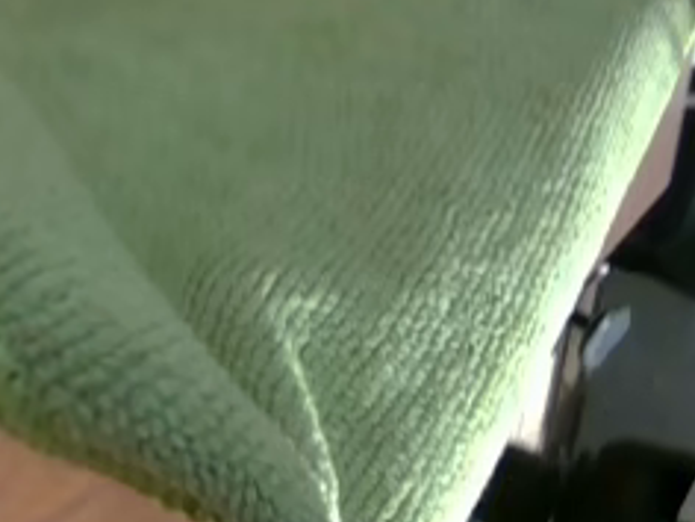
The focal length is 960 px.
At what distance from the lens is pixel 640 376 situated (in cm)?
355.7

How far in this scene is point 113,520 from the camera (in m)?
0.37

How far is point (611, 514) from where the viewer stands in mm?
516

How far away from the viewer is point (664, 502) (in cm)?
51.2
